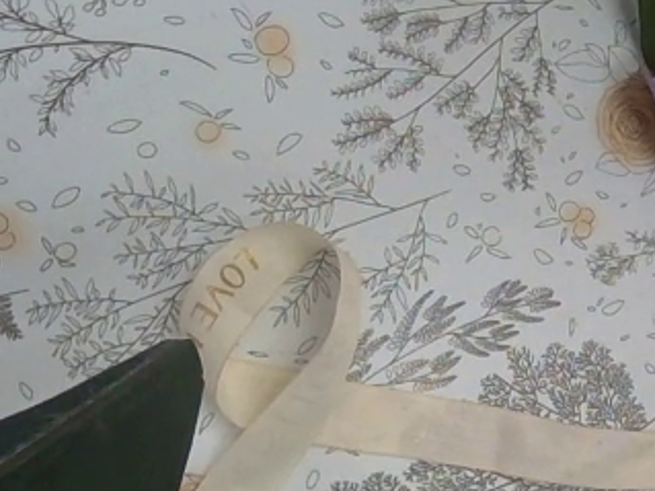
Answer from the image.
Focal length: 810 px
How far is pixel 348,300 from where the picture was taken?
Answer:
29.3 cm
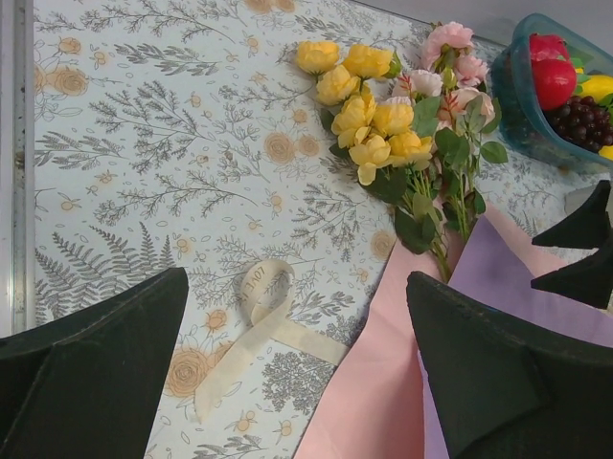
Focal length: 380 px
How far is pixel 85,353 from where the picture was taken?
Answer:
8.0 cm
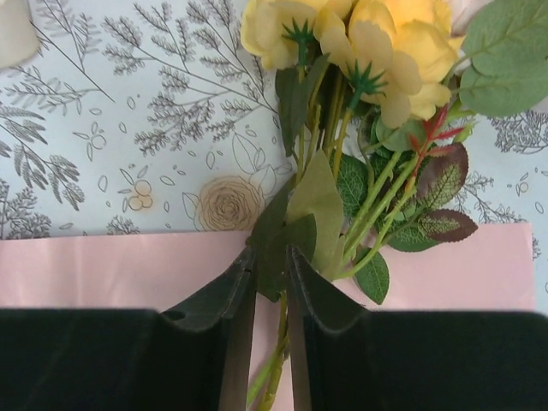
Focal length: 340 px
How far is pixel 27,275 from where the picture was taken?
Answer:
18.1 cm
